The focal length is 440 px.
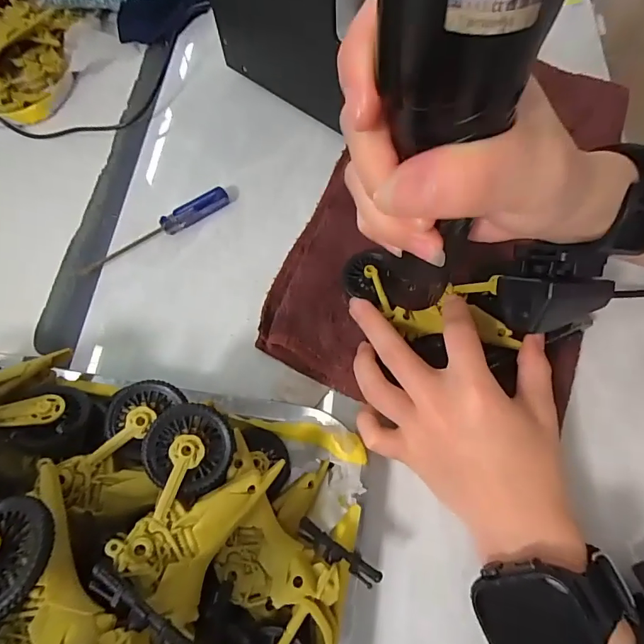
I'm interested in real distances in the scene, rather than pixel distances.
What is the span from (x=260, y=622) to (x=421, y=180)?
7.91 inches

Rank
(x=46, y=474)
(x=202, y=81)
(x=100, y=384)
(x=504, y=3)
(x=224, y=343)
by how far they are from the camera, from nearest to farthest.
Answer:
(x=504, y=3), (x=46, y=474), (x=100, y=384), (x=224, y=343), (x=202, y=81)

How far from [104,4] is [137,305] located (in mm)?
298

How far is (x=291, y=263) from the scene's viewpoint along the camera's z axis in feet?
1.019

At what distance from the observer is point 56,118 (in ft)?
1.218

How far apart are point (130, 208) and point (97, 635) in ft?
0.885

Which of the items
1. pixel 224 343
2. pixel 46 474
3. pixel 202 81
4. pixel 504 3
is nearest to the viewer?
pixel 504 3

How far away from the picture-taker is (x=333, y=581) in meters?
0.203

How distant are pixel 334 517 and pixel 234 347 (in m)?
0.126

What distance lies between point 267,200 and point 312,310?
4.43 inches

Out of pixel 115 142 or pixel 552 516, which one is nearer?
pixel 552 516

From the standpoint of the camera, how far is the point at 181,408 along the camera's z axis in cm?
19.9

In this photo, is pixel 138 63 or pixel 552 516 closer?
pixel 552 516

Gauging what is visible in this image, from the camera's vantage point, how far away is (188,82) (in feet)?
1.262

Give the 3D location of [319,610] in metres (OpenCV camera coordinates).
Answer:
(-0.001, 0.131, 0.198)

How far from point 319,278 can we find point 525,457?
163 millimetres

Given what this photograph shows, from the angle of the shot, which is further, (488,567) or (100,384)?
(100,384)

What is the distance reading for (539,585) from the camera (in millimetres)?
185

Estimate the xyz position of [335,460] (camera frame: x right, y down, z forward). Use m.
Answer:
(0.008, 0.078, 0.246)

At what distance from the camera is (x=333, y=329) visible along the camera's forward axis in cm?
28.0

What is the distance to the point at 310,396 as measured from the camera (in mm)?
275

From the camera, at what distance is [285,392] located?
275mm

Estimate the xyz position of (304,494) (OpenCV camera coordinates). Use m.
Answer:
(-0.009, 0.094, 0.238)
